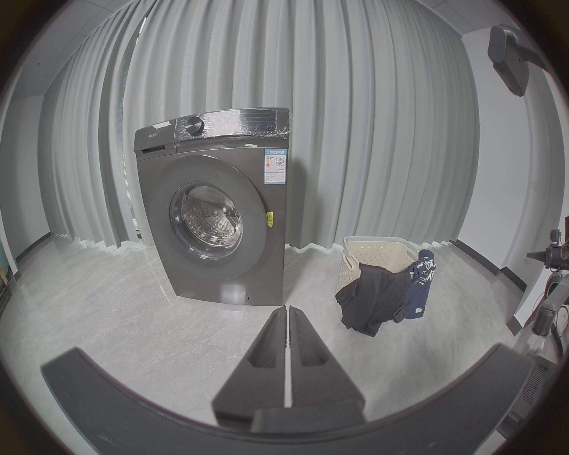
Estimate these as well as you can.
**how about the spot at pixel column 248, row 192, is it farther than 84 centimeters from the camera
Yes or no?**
No.

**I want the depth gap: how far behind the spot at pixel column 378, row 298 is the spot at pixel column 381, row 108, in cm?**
About 33.8 centimeters.

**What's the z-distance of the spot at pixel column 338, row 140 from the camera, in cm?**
About 92.4 centimeters.

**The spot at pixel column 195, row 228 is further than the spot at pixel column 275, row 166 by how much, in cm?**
About 17.3 centimeters.

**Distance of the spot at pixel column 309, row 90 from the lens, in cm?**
About 77.0 centimeters.

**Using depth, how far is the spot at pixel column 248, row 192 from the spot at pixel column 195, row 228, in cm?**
About 35.6 centimeters.

